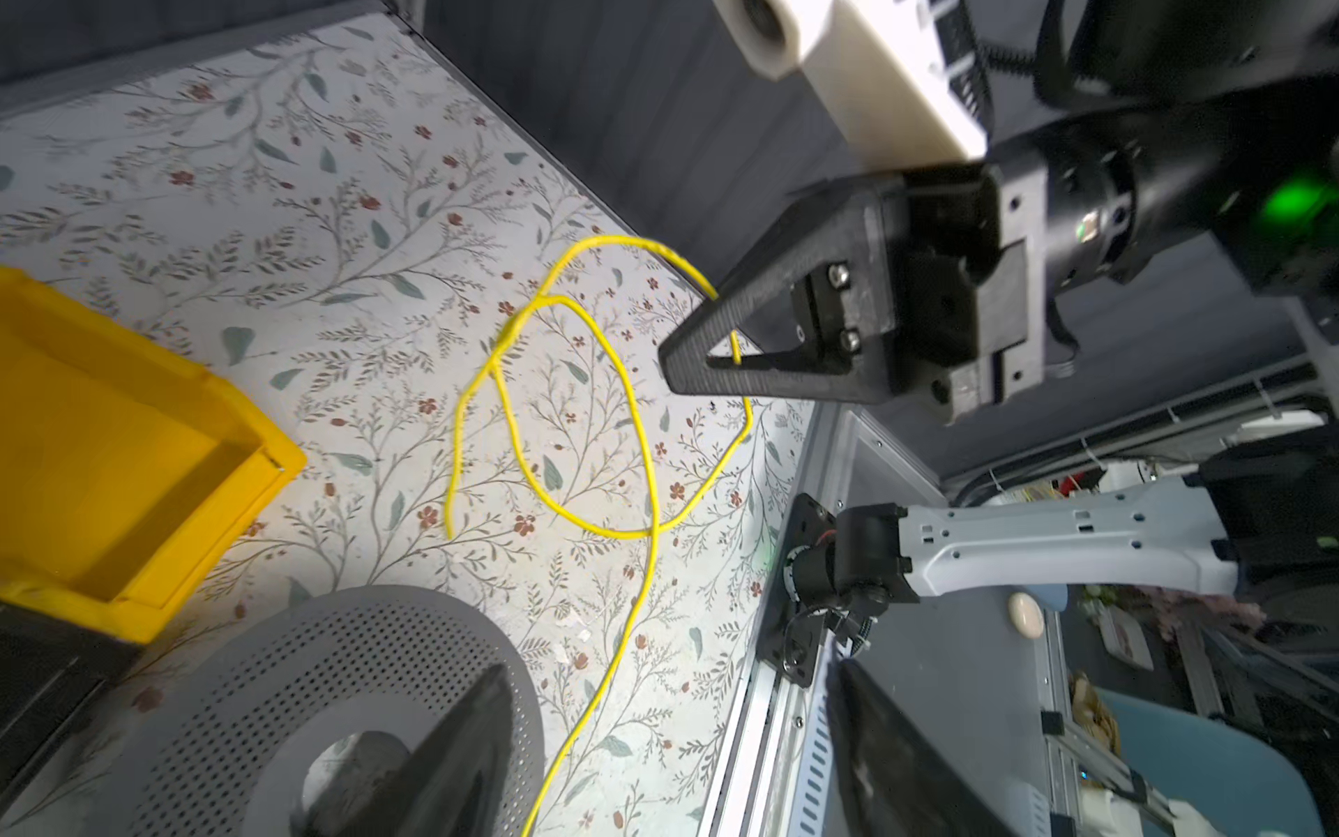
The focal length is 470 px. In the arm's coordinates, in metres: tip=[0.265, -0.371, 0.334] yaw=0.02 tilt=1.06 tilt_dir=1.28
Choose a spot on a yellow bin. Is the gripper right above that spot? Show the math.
Yellow bin: at (146, 460)
Where the gripper would land: (451, 705)
Offset right in the image: about -0.210 m
Offset up in the image: about 0.128 m
Image right, in the arm's axes = (cos(yaw), sin(yaw)) = (cos(0.02), sin(0.02)) = (1.000, 0.020)
Image up, in the arm's axes = (-sin(yaw), cos(yaw)) = (-0.020, 1.000)
Move = offset right * image right + offset up * image up = -0.210 * (1.000, 0.020) + 0.128 * (-0.020, 1.000) = (-0.213, 0.124) m
Target = tip + move = (0.265, -0.371) + (-0.213, 0.124) = (0.052, -0.247) m
Distance to move = sqrt((-0.213)^2 + 0.124^2) = 0.246 m
Lined up (within 0.02 m)? 0.246 >= 0.02, so no
